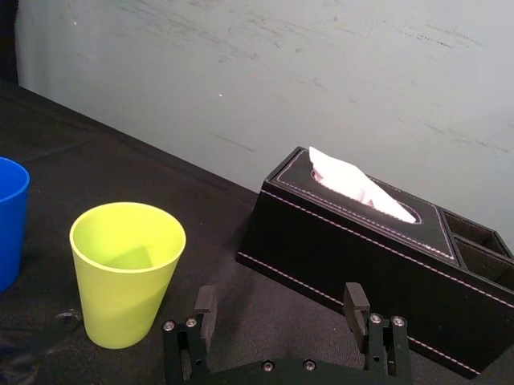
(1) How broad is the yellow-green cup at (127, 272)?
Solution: approximately 5.6 cm
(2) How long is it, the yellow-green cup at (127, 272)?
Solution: approximately 9.4 cm
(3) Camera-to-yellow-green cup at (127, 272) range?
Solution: approximately 16.1 cm
